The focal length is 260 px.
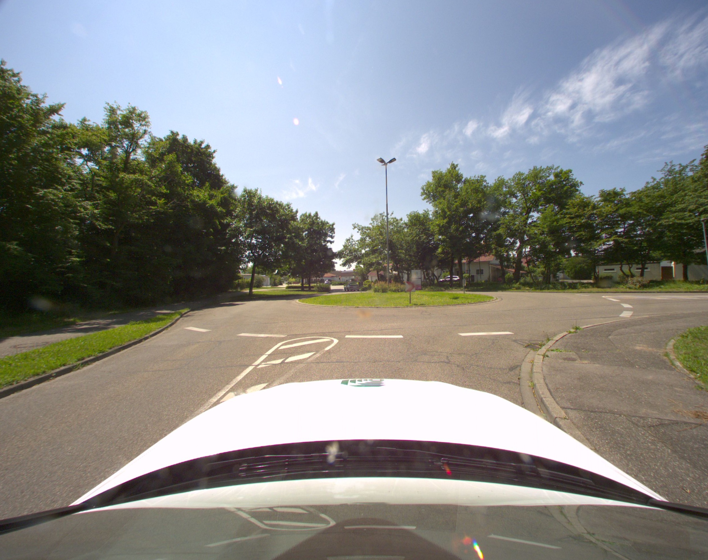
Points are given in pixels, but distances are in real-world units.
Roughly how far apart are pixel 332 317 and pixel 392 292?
8628 mm

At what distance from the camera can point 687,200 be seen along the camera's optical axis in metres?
20.5

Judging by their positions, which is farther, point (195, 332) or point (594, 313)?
point (594, 313)

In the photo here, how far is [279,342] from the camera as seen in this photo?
21.3ft

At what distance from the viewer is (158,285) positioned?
1734 cm

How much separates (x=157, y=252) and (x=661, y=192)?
40.4 metres

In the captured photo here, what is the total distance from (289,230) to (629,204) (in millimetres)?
32226

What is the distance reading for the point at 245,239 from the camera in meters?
24.7

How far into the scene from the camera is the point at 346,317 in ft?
33.1

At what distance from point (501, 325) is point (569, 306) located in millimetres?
6288

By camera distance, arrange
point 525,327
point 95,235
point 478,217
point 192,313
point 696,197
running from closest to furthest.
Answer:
point 525,327 < point 192,313 < point 95,235 < point 696,197 < point 478,217

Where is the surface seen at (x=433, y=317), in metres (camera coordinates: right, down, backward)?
(2.73, 1.41, -9.72)

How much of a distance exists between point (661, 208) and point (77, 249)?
43965 millimetres

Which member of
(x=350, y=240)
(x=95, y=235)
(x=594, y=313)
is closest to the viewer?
(x=594, y=313)

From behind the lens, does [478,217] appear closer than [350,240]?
Yes

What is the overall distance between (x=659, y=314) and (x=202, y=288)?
35792 mm

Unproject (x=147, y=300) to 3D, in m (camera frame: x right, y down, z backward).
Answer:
(-13.59, 1.43, -17.02)

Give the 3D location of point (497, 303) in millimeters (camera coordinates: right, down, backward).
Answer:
(7031, 1259, -13454)

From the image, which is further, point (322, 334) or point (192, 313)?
point (192, 313)

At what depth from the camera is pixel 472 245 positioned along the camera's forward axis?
33366mm

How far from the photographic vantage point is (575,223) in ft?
85.4

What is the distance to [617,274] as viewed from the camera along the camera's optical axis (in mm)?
34106

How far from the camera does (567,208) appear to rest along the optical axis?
84.4 ft
